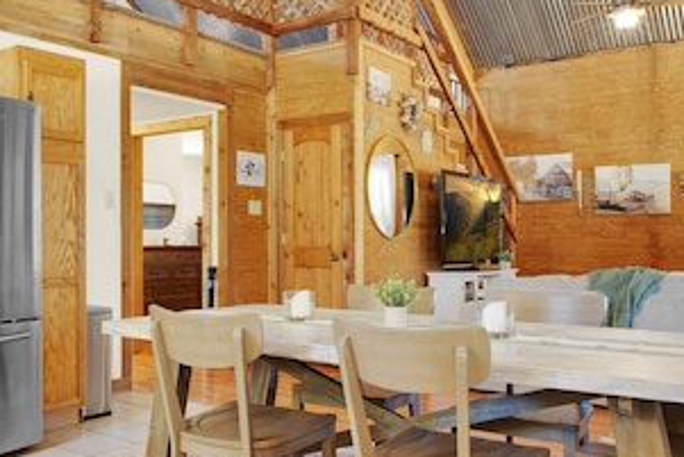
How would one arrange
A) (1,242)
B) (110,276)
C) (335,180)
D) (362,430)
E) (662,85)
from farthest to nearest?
(662,85)
(335,180)
(110,276)
(1,242)
(362,430)

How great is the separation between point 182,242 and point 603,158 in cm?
542

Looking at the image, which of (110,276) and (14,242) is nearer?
(14,242)

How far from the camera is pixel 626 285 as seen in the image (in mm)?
5077

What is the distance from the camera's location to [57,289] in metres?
4.34

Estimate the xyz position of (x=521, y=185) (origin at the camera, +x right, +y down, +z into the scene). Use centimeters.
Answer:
(233, -56, 1064)

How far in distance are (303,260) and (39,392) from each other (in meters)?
3.54

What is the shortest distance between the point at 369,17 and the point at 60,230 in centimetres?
386

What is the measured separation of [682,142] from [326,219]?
5.11m

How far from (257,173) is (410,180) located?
1.62 metres

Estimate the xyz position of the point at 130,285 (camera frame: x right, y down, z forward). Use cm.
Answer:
(-163, 44, 569)

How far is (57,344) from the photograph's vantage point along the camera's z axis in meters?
4.33

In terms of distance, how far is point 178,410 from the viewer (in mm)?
2574

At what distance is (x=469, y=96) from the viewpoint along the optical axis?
980cm

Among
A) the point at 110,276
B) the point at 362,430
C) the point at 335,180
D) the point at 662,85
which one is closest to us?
the point at 362,430

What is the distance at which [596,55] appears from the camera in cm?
1024

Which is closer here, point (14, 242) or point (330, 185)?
point (14, 242)

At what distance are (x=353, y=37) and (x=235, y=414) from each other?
186 inches

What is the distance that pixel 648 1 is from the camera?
736 centimetres

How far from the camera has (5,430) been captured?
3646 millimetres

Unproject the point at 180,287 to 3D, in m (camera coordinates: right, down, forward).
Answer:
(-1.79, 0.65, 8.23)

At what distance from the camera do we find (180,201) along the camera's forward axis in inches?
388

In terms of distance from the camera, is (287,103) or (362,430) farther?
(287,103)
